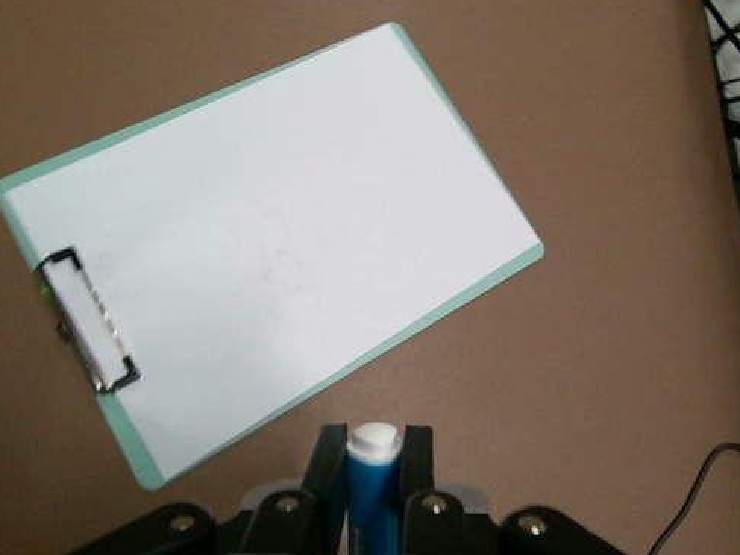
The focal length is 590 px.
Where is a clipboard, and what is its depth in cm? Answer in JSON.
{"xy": [234, 249], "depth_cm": 39.2}
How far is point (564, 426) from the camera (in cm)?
40.5
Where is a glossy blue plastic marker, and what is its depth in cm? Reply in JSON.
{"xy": [375, 442], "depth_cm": 14.8}
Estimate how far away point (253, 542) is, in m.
0.106
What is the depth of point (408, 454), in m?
0.142
